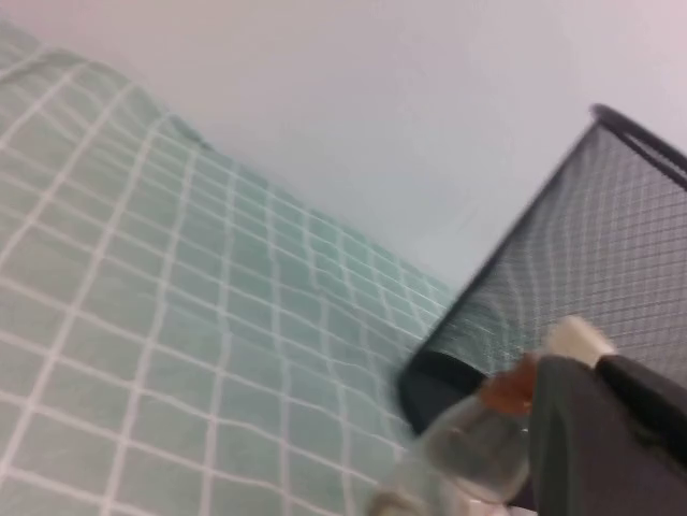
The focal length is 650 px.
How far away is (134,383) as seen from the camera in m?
0.356

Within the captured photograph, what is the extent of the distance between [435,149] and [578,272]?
0.327m

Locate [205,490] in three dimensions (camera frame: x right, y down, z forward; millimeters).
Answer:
(-67, 112, 326)

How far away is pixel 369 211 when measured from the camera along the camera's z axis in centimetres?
80.8

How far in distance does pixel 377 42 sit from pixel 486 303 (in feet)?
1.084

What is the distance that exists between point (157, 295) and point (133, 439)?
5.25 inches

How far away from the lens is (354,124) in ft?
2.458

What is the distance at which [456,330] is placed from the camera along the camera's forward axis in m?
0.554

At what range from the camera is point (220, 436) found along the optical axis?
14.26 inches

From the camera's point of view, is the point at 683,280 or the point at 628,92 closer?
the point at 683,280

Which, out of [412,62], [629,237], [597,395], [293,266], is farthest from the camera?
[412,62]

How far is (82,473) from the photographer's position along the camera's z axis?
292mm

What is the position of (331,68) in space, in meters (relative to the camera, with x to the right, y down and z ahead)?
(-0.009, -0.218, 0.714)

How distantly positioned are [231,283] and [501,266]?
218 mm

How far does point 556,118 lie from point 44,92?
0.552 meters

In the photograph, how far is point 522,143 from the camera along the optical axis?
0.782 meters

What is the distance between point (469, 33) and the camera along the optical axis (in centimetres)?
70.9

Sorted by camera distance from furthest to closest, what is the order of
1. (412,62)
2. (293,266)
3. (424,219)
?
(424,219), (412,62), (293,266)

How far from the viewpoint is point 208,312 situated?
18.02 inches

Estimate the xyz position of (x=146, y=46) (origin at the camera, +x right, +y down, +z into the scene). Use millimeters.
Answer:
(-203, -231, 687)

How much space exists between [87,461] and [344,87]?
0.531 metres

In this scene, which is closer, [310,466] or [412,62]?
[310,466]

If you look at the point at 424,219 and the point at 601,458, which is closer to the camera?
the point at 601,458
